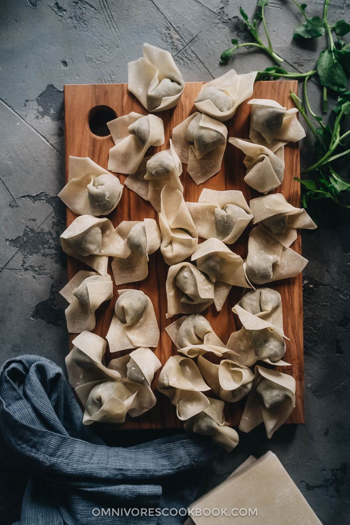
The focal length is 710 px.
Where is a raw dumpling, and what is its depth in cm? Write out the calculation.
Pixel: (176, 227)
Edge pixels: (170, 186), (180, 262)
Size in pixels = √((180 - 170)² + (262 - 186)²) = 77 px
Real size ≈ 7.1 cm
Distance from the camera = focal length × real size / size in pixels = 710 × 7.1 / 77 = 65.5 cm
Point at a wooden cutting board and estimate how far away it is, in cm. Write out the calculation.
Pixel: (140, 209)
Edge pixels: (124, 86), (239, 417)
Size in pixels = √((239 - 124)² + (417 - 86)²) = 350 px
Real size ≈ 33.1 cm
Distance from the camera = focal length × real size / size in pixels = 710 × 33.1 / 350 = 67.1 cm
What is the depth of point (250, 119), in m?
0.674
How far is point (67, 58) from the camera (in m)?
0.699
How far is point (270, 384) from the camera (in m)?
0.659
